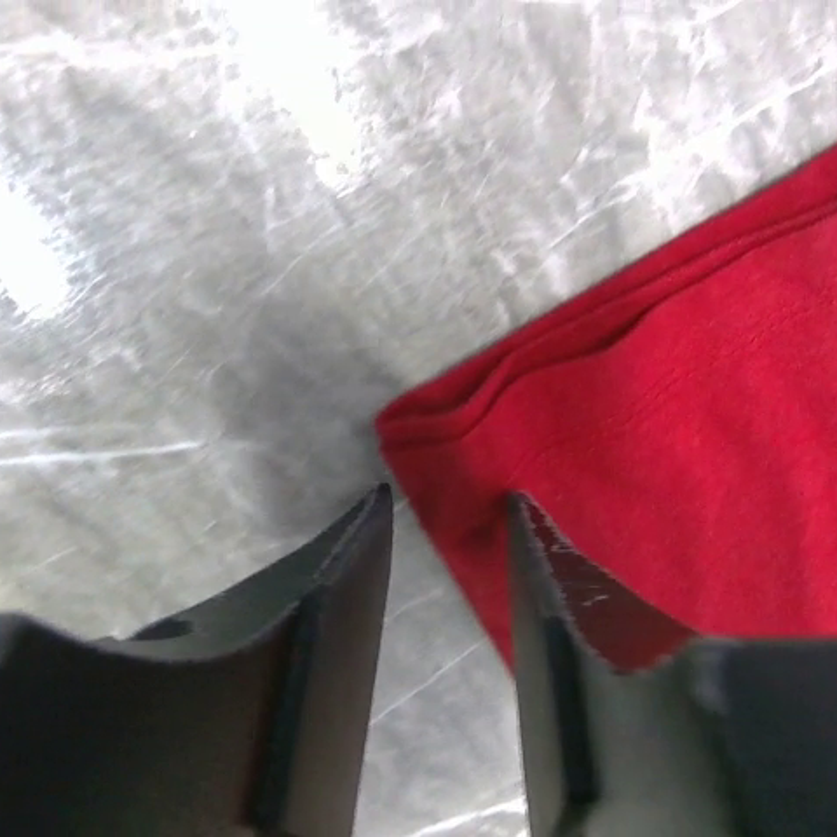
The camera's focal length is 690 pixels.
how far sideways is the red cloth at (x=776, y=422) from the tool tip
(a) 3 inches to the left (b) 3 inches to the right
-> b
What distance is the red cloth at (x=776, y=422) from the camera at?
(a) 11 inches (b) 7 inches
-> b
